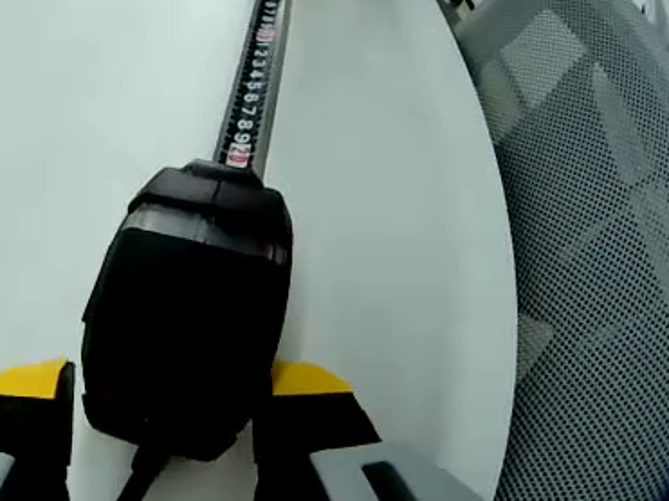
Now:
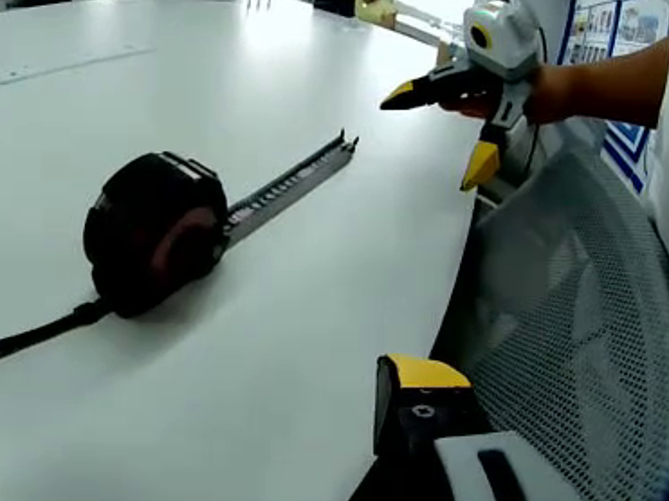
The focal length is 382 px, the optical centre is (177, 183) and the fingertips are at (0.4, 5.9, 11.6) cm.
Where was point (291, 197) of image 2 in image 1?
[275, 74]
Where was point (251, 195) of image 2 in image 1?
[228, 113]
